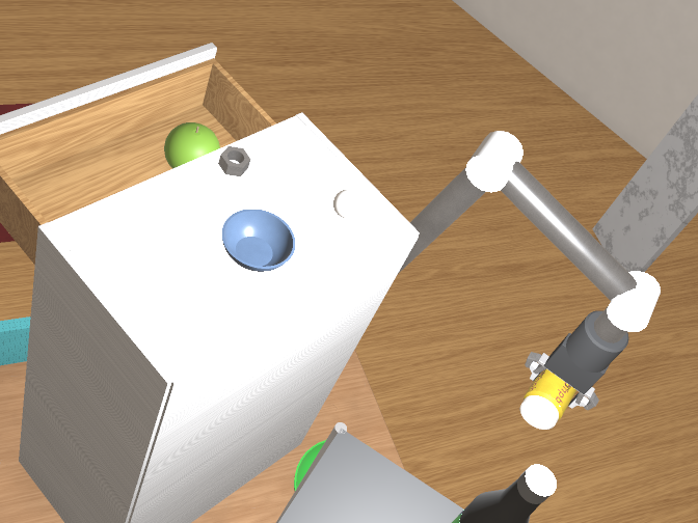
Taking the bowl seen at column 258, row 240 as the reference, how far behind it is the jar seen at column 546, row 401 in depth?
8.9 inches
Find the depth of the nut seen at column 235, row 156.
47.4 inches
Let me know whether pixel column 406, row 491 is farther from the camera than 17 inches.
Yes
